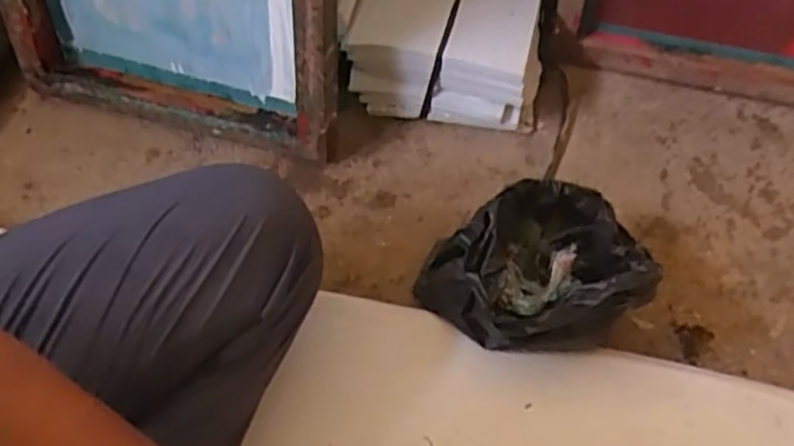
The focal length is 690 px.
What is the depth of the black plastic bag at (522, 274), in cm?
63.7
